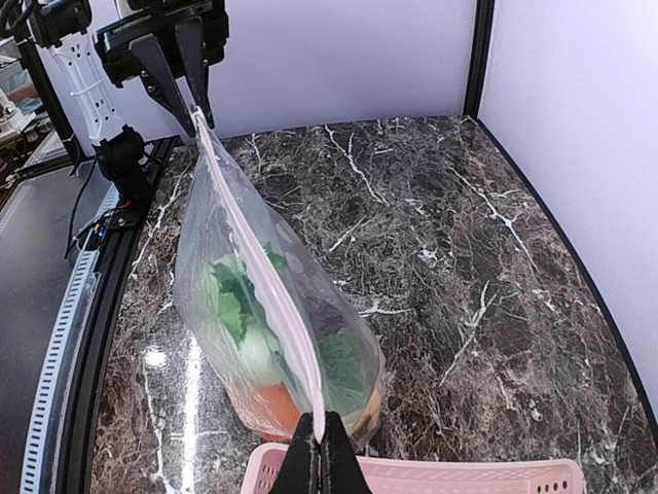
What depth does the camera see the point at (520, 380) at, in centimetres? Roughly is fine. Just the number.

35

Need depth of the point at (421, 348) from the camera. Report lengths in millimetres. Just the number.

396

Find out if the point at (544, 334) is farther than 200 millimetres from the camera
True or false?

true

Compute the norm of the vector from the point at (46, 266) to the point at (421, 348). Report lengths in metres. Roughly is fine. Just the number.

0.66

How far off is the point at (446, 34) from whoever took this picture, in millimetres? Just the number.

643

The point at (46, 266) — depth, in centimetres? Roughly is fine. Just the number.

53

